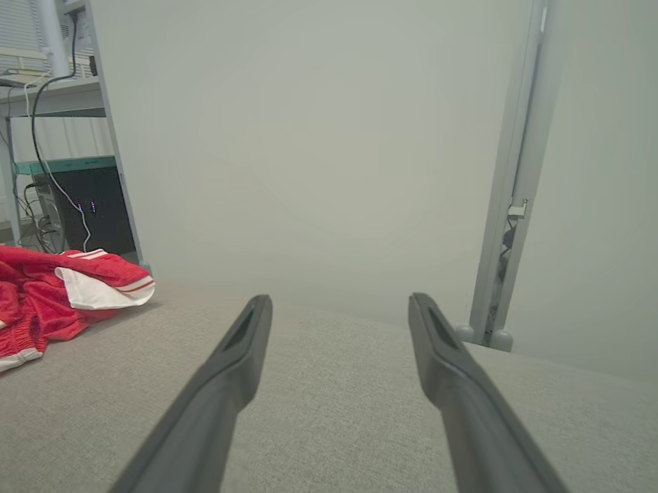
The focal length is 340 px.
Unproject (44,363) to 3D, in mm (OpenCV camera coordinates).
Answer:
(-308, 126, 355)

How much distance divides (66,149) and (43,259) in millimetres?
2676

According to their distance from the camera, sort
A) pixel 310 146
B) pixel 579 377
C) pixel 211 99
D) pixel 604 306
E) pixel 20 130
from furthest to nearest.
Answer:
pixel 20 130 > pixel 211 99 > pixel 310 146 > pixel 604 306 > pixel 579 377

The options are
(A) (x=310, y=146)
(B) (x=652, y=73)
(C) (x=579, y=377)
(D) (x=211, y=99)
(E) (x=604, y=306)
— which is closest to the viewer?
(C) (x=579, y=377)

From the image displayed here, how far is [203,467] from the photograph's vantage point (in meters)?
0.058

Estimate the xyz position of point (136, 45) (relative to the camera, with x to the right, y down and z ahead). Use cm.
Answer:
(-46.3, -48.4, 84.9)

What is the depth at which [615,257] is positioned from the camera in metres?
0.540

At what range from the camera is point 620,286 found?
546mm

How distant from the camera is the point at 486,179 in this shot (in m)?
0.594

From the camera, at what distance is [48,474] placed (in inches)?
8.96

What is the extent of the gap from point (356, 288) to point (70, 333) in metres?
0.523

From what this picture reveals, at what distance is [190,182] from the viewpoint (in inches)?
35.45

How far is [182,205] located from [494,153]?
0.765 meters

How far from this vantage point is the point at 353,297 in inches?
30.64

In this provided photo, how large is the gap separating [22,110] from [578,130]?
5.660 ft

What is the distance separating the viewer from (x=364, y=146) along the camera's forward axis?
673 millimetres

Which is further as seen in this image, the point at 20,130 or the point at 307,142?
the point at 20,130

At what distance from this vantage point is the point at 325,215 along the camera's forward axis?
0.752 meters

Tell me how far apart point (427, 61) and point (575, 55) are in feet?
0.710

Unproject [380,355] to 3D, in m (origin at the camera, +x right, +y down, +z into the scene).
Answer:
(0.057, 0.122, 0.369)

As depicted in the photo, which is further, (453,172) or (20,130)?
(20,130)

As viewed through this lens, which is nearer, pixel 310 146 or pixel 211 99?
pixel 310 146

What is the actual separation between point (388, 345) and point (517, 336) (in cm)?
39.8
